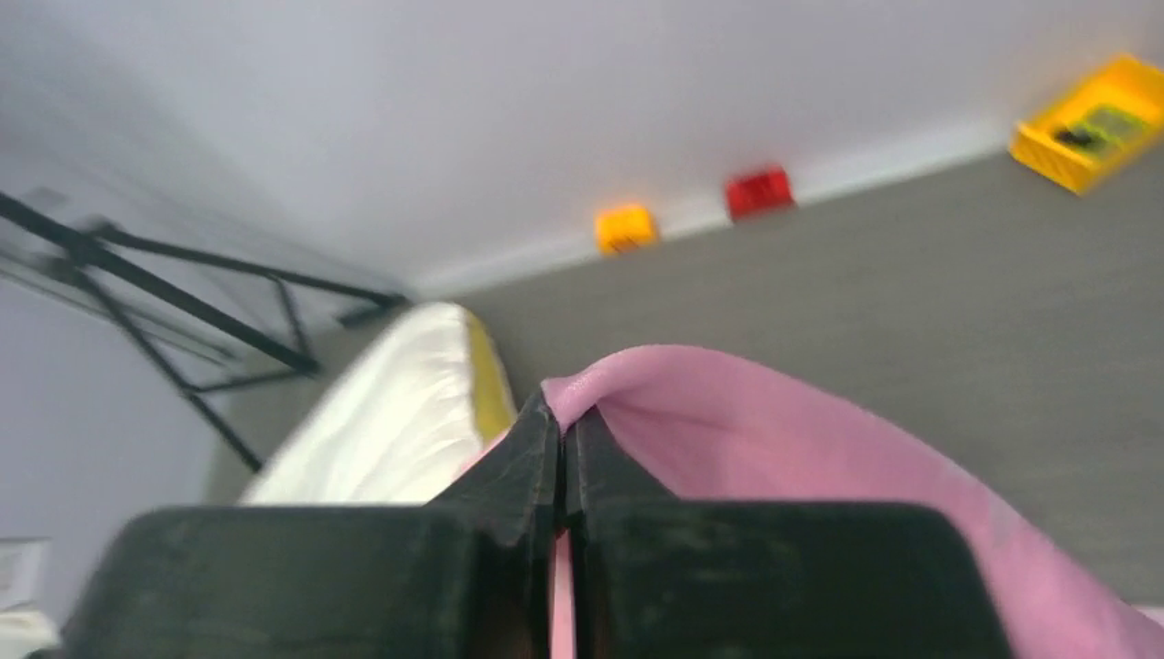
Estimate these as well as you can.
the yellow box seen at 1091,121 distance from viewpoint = 18.7 inches
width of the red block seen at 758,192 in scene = 1.7 inches
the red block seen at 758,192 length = 2.5 inches
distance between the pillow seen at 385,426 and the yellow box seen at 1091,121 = 26.0 inches
